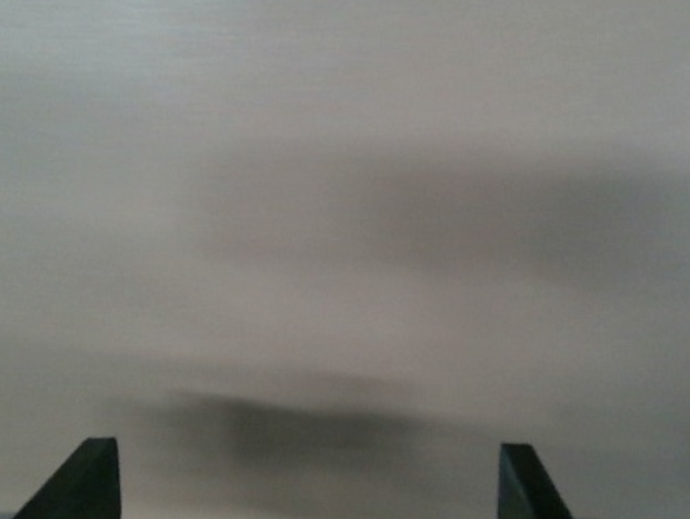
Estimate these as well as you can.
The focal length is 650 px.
Q1. From this vantage point, how far off is the spot at (304, 50)? (Unit: centimetres)
A1. Estimated at 15.9 cm.

Q2. The spot at (69, 24) and the spot at (525, 454): which is further from the camera?
A2. The spot at (69, 24) is further away.

Q3. depth from camera for the spot at (649, 114)
(Unit: centimetres)
A3. The depth is 15.8 cm.

Q4. What's the camera depth reading for the spot at (594, 55)? (Unit: centimetres)
A4. Its depth is about 15.5 cm.

Q5. What is the depth value of the spot at (344, 14)? (Unit: centimetres)
A5. Roughly 15.6 cm from the viewpoint.

Q6. Tell me how far it is between the spot at (649, 114) and the spot at (344, 14). (Unit: centimetres)
A6. They're about 8.0 cm apart.

Q7. Roughly how far is the spot at (69, 24) from the spot at (594, 55) in the actual scene? (Unit: centimetres)
A7. I get 13.2 cm.

